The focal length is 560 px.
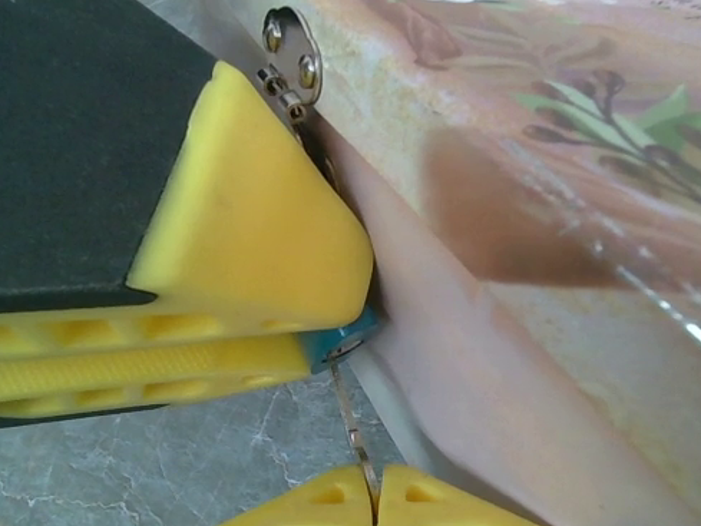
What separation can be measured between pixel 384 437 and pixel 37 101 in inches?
6.27

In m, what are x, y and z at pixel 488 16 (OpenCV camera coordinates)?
(0.019, -0.034, 0.078)

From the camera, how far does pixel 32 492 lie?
24.3 cm

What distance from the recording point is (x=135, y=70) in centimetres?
7.3

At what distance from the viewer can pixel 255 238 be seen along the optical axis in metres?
0.074

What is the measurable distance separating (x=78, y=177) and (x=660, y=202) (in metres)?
0.060

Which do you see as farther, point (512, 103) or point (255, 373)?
point (255, 373)

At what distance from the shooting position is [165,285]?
0.209 feet

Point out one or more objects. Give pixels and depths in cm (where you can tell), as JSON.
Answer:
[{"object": "round hasp plate", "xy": [294, 53], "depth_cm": 9.6}, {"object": "padlock", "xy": [353, 326], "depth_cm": 9.6}, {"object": "thin metal key", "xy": [354, 424]}, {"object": "pink box", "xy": [602, 162], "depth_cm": 5.2}]

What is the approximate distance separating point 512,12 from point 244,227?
0.047m

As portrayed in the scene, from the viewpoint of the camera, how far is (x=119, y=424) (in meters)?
0.245

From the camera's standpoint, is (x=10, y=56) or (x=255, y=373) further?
(x=255, y=373)

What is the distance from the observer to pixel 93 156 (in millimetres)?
66

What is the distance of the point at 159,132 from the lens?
0.230 ft

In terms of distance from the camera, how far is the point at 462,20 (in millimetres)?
78

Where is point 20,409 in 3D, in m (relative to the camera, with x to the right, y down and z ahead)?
(-0.058, 0.026, 0.100)

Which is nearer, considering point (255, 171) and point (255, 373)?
point (255, 171)
